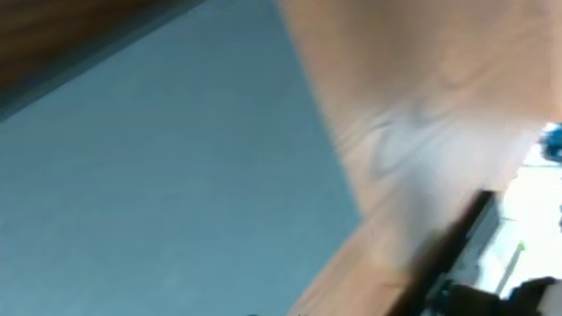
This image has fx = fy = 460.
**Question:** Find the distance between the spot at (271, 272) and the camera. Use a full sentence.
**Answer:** The spot at (271, 272) lies at roughly 27 centimetres from the camera.

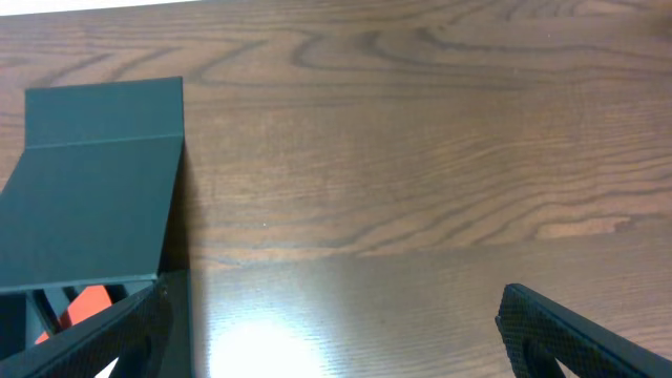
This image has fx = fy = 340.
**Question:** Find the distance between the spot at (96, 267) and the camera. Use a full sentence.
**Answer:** The spot at (96, 267) lies at roughly 34 centimetres from the camera.

